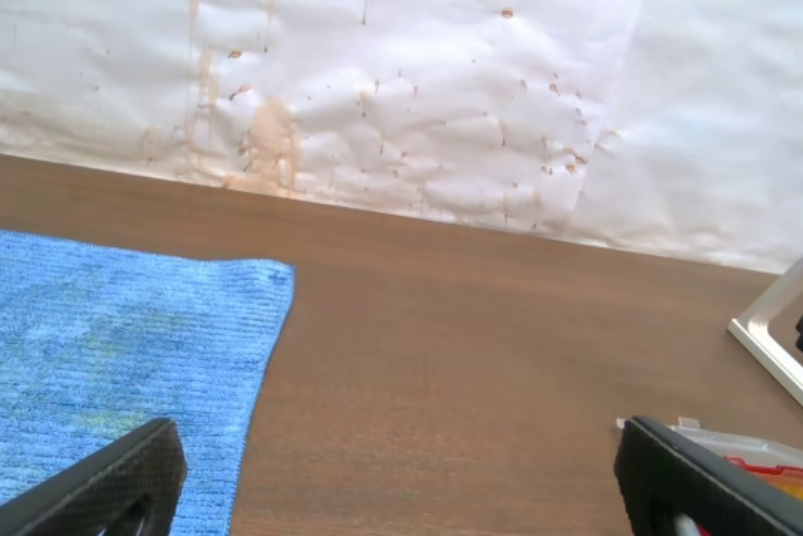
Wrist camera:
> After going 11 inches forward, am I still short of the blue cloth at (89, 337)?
No
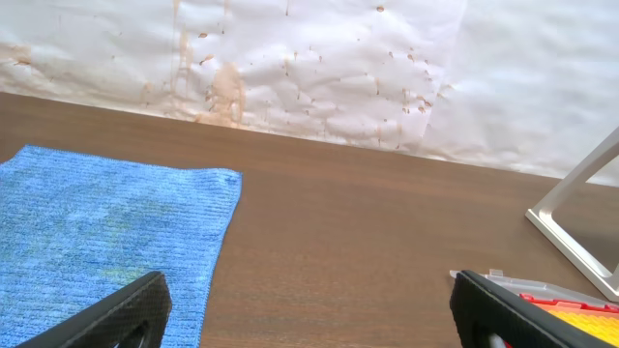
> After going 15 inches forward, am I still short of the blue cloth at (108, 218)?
No
